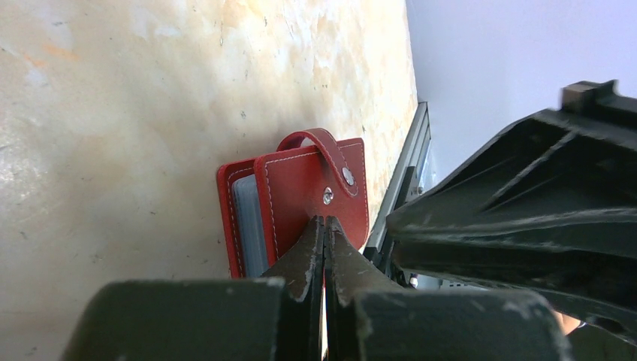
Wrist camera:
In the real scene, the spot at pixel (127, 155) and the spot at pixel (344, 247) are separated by 7.0 cm, point to point.
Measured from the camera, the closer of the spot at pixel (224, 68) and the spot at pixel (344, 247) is the spot at pixel (344, 247).
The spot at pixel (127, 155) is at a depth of 9.2 cm.
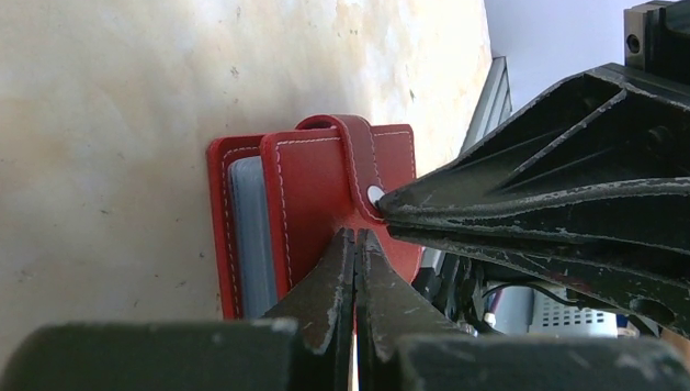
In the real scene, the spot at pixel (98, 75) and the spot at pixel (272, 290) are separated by 6.7 cm, point to point.
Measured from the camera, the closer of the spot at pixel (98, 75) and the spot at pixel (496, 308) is the spot at pixel (98, 75).
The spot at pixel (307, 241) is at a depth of 12.7 cm.
